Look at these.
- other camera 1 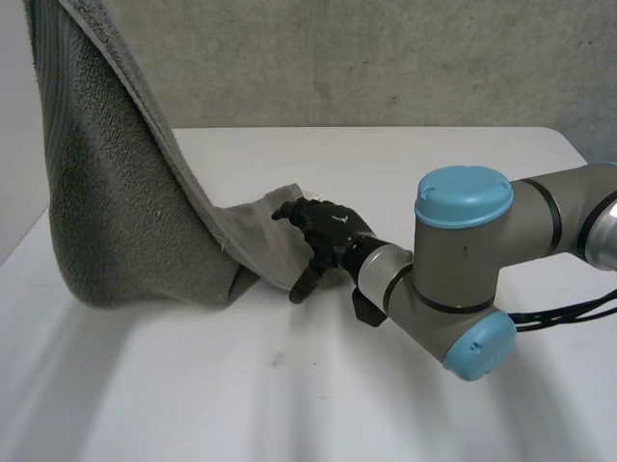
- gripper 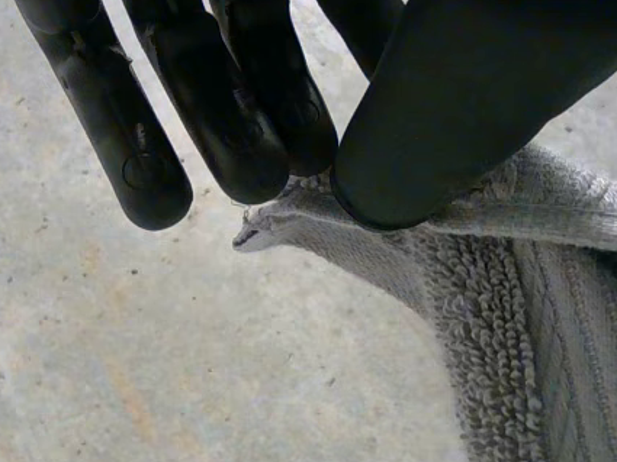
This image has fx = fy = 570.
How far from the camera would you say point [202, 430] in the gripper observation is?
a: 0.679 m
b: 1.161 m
a
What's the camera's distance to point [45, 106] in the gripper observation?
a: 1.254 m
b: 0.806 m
b
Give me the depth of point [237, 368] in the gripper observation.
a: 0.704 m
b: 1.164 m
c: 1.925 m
a
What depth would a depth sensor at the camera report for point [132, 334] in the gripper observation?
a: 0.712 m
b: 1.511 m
a
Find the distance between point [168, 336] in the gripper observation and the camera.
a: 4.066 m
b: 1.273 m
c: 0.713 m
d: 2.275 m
c
